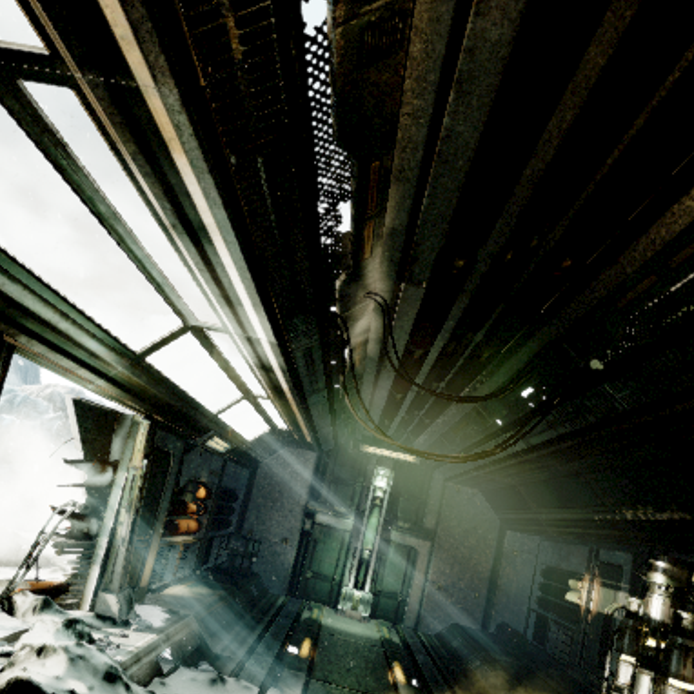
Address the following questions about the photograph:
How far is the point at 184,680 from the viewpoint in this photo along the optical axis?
257 inches

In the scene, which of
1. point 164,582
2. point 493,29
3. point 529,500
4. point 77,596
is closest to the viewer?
point 493,29

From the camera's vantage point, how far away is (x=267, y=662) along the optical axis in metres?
8.48

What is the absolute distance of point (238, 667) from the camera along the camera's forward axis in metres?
7.79

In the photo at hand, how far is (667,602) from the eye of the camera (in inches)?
263

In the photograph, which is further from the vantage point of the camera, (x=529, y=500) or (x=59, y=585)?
(x=529, y=500)

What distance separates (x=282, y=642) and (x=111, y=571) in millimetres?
4201

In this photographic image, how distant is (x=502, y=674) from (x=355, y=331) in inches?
292

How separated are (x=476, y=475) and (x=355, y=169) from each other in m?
10.4

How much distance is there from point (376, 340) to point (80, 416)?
3948 mm

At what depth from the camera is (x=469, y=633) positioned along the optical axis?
1384cm

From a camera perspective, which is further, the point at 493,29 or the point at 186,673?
the point at 186,673

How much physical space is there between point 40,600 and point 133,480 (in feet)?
5.79

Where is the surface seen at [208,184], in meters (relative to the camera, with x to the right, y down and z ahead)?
(-0.77, -0.87, 3.25)

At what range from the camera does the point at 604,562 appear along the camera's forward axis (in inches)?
461

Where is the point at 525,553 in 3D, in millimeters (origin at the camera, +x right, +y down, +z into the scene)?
(4791, 5592, 15526)

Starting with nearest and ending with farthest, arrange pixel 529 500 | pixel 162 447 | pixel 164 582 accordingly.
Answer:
pixel 162 447 → pixel 164 582 → pixel 529 500

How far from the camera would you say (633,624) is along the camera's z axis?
7.15 meters

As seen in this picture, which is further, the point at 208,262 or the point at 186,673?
the point at 186,673

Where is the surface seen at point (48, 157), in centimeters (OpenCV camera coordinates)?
(-166, -104, 323)

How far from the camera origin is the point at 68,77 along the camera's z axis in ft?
8.59

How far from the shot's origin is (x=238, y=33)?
2450 mm

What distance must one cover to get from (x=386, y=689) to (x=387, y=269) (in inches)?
274
